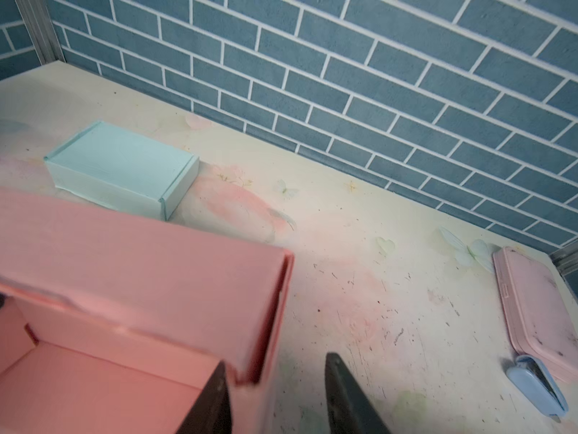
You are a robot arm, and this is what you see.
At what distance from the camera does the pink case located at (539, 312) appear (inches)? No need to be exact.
15
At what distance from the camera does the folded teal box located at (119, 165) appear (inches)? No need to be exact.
12
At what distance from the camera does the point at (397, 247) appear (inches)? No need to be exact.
17
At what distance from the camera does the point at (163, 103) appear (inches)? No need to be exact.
20
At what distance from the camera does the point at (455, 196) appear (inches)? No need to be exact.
22
